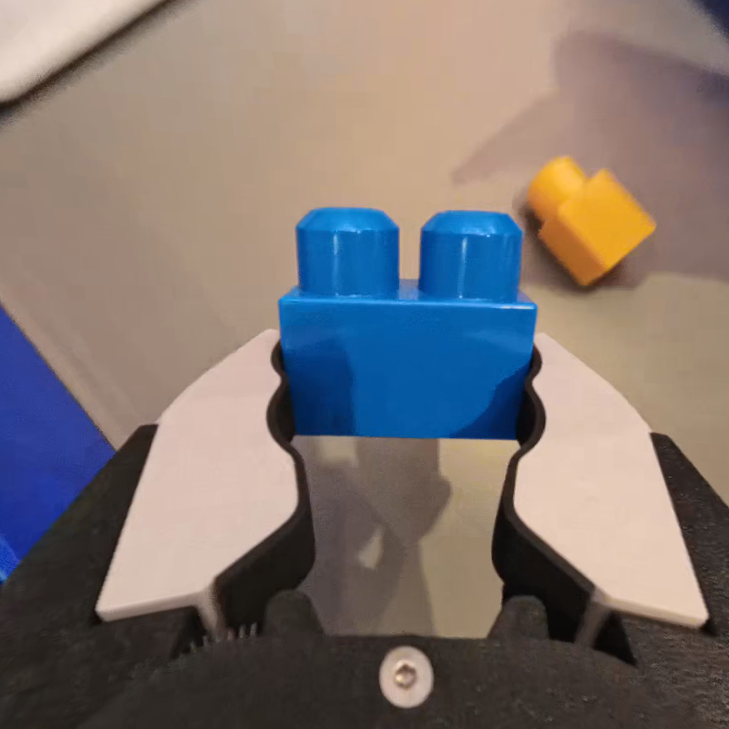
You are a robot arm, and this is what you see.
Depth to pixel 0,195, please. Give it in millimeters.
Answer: The camera is 265 mm from pixel 0,195.
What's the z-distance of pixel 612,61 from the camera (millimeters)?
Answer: It's roughly 238 mm from the lens.
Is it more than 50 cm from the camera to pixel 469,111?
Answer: No.
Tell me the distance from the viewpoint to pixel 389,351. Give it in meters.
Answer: Its depth is about 0.112 m.
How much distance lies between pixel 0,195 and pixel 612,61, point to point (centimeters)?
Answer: 34.4 cm or so.
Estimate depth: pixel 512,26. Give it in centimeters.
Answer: I'd estimate 24.5 cm.
